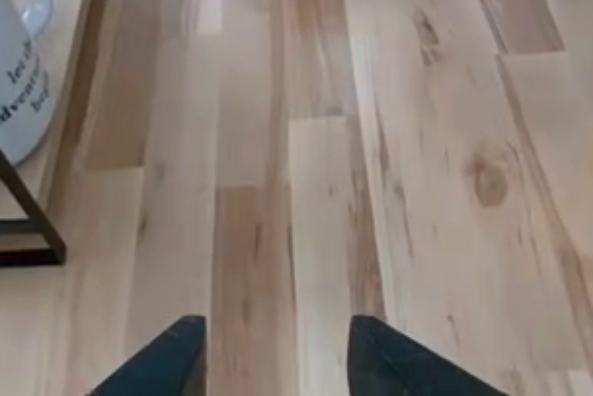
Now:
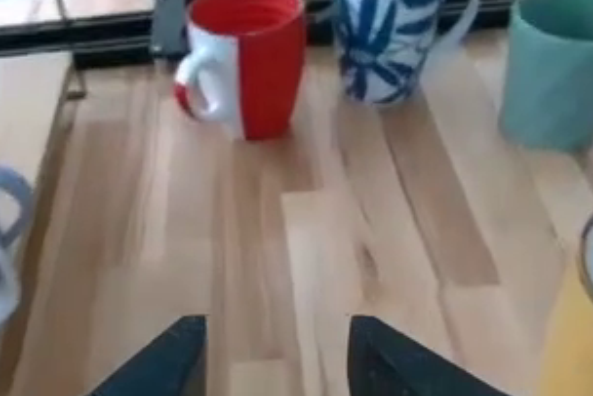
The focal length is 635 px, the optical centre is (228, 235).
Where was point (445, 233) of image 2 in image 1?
[510, 5]
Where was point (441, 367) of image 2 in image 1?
on the gripper
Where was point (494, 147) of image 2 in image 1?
out of view
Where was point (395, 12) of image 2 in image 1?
out of view
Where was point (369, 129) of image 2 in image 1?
out of view
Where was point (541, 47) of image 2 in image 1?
out of view
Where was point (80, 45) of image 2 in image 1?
out of view
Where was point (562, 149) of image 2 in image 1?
out of view
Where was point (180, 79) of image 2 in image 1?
out of view
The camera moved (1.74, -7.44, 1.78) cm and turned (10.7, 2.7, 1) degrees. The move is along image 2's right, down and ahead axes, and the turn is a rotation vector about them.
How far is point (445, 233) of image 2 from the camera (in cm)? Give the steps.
In image 1: (510, 5)
Lens distortion: small
With the camera's turn undone = (510, 5) rotated by (-10.7, -2.7, -1) degrees = (460, 131)
Disparity in y = 131 − 233 = -102 px
Pixels from centre = 131 − 235 = -104 px
Depth = (focal length × move down − pixels from centre × move ahead) ÷ disparity = (635 × (-7.44) − (-104) × 1.78) ÷ (-102) = (-4724.4 − (-185.12)) ÷ (-102) = -4539.28 ÷ (-102) = 44.5 cm
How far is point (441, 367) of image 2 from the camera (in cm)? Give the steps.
In image 1: it moves with the camera, so can't triangulate
Depth by eye ≈ 8.4 cm
